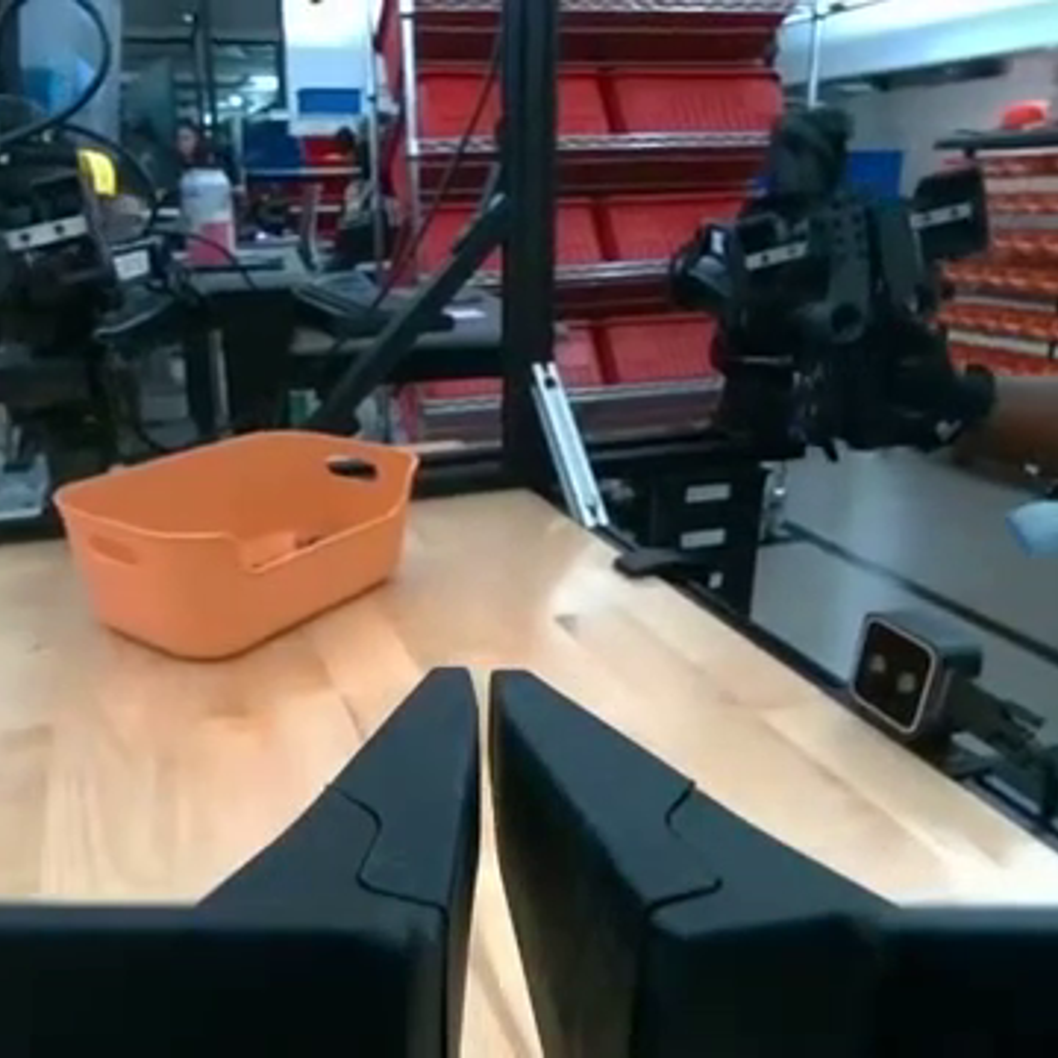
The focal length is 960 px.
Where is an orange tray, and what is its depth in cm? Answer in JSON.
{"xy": [201, 574], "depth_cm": 50.0}
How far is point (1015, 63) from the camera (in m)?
3.566
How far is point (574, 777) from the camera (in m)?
0.079
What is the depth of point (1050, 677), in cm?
205.2
